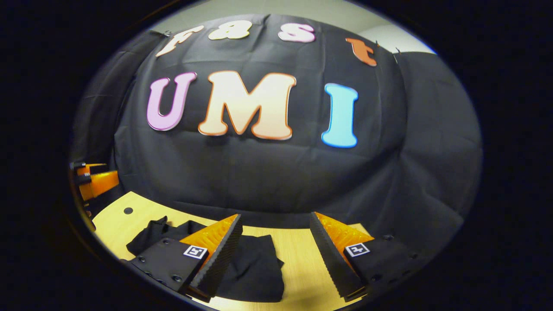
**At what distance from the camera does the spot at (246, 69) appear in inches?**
About 16.8 in

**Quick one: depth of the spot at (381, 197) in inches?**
About 25.0 in

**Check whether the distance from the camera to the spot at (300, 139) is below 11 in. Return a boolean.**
False

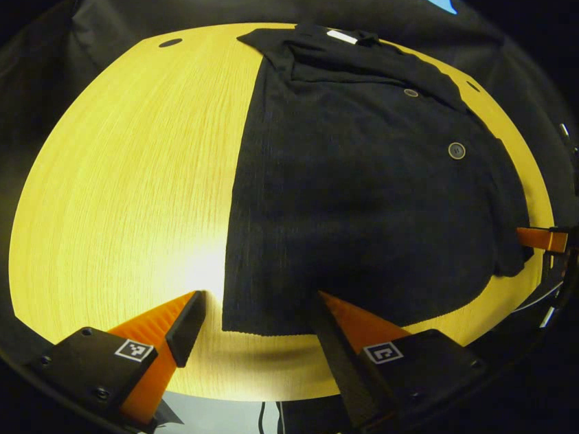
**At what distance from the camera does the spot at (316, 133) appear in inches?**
About 7.1 in

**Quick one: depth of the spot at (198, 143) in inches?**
About 6.8 in

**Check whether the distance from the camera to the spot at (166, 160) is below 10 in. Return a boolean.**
True

